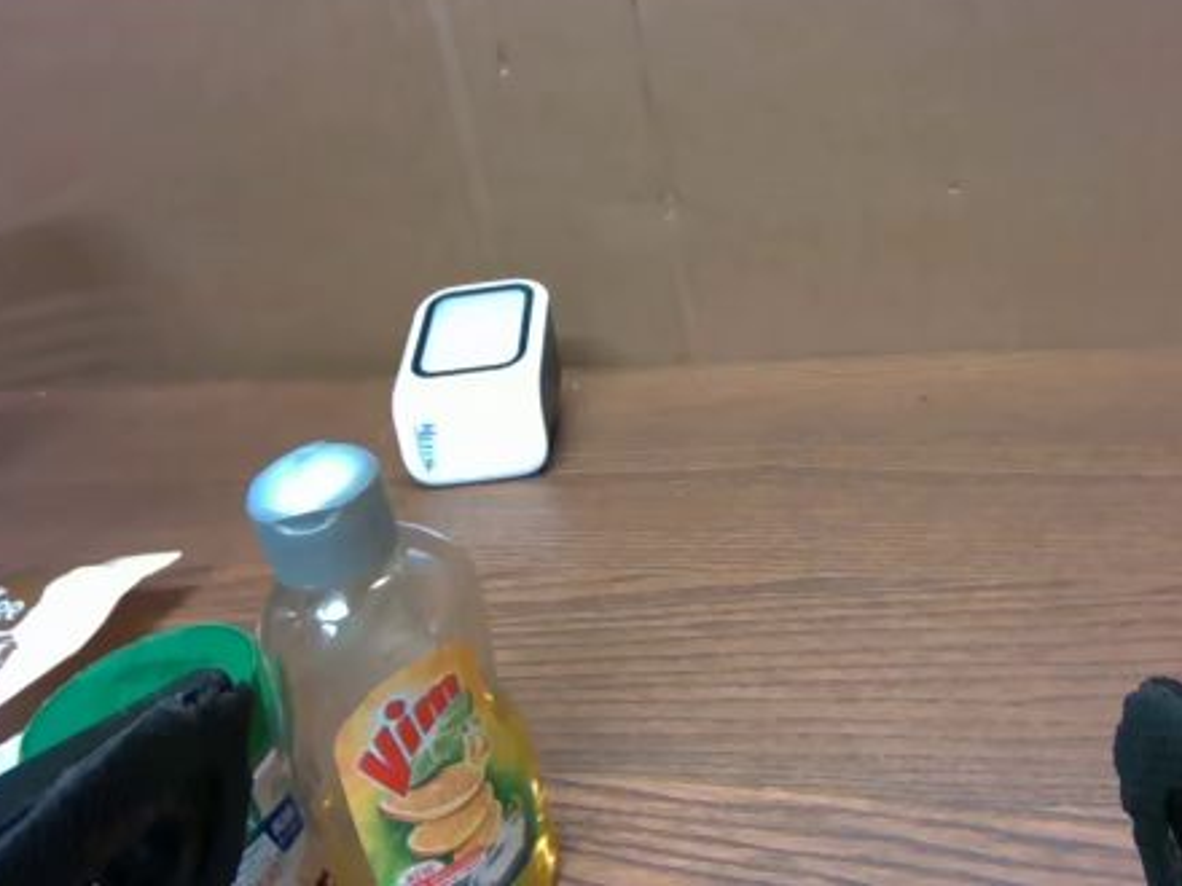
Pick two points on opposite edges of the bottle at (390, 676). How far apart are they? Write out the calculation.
Physical size ≈ 5.7 cm
Edges: (277, 714), (488, 644)
Size in pixels = √((488 - 277)² + (714 - 644)²) = 222 px
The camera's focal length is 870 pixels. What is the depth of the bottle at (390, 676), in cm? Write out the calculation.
Distance = focal length · physical size / size in pixels = 870 · 5.7 / 222 = 22.3 cm
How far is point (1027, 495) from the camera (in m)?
0.447
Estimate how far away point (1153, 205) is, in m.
0.545
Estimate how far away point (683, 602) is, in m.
0.404
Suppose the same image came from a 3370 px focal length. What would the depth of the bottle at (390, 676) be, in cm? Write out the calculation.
Distance = focal length · physical size / size in pixels = 3370 · 5.7 / 222 = 86.5 cm
